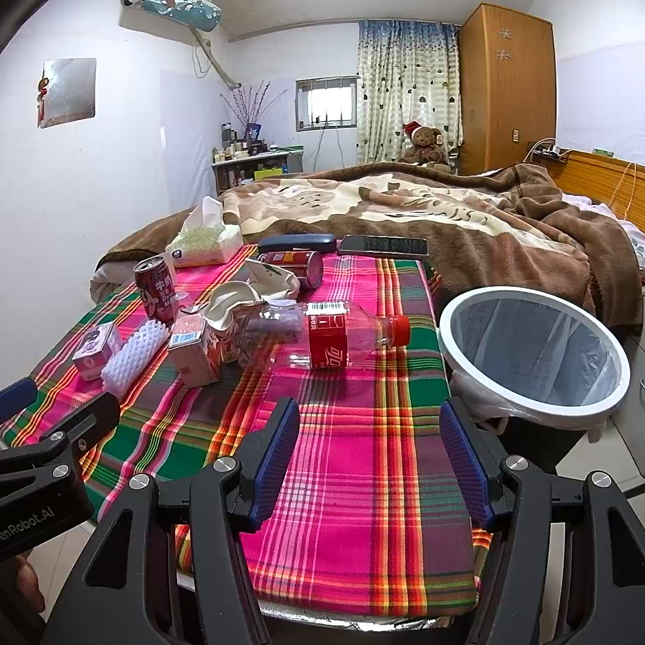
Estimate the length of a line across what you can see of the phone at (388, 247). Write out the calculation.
Actual span ≈ 15.7 cm
Edges: (339, 245), (428, 249)
Apparent span = √((428 − 339)² + (249 − 245)²) = 89 px
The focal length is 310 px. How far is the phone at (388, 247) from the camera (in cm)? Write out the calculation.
Depth = focal length × actual span / apparent span = 310 × 15.7 / 89 = 54.7 cm
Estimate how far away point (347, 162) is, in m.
2.488
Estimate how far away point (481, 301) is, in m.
0.396
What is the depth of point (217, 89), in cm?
183.2
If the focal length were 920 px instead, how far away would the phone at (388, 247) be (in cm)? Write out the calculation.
Depth = focal length × actual span / apparent span = 920 × 15.7 / 89 = 162.3 cm
